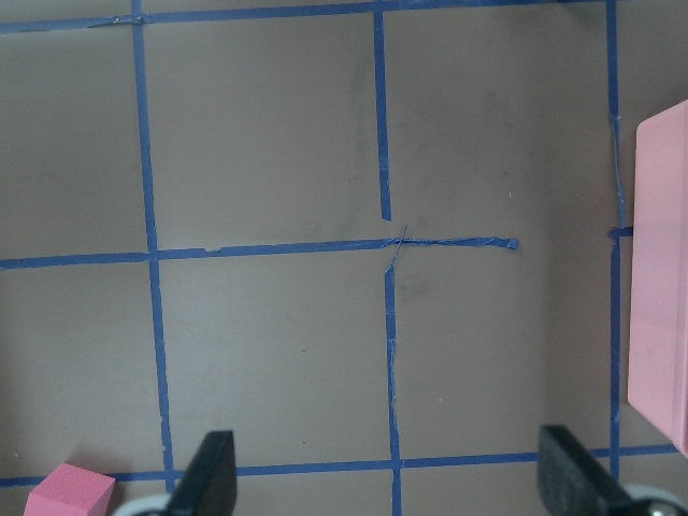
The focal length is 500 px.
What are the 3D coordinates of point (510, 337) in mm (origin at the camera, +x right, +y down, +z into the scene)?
(173, 81, 524)

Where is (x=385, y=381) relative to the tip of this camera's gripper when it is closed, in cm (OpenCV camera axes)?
(3.0, 7.1, 36.7)

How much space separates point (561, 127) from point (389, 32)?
7.80 inches

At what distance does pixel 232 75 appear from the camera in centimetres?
50.0

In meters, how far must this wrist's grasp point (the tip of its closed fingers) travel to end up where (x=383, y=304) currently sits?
0.362

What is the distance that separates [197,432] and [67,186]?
0.290 m

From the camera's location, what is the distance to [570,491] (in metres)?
0.124

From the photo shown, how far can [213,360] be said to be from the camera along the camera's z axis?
525 mm

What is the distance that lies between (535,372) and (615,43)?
13.59 inches

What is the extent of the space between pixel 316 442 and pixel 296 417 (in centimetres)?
3.5

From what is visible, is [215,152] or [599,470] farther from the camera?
[215,152]

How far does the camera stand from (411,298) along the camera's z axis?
52.1cm

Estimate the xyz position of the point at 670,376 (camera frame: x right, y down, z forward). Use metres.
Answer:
(0.294, 0.106, 0.449)

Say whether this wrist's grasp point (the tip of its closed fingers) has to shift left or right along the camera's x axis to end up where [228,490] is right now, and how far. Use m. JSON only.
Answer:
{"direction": "left", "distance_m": 0.045}

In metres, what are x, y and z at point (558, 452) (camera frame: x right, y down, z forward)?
(0.056, 0.051, 0.131)

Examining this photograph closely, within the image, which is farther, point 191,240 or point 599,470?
point 191,240

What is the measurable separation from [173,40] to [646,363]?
1.864ft

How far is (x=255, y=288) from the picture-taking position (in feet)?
1.703

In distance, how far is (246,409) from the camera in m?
0.530

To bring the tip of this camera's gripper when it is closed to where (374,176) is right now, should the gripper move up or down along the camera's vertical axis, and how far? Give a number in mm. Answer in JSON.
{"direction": "up", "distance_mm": 142}

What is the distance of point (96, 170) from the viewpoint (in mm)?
508

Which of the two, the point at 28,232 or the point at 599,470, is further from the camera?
the point at 28,232

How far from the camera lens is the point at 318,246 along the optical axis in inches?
20.30

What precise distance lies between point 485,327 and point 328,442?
0.678ft

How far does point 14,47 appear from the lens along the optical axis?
497mm
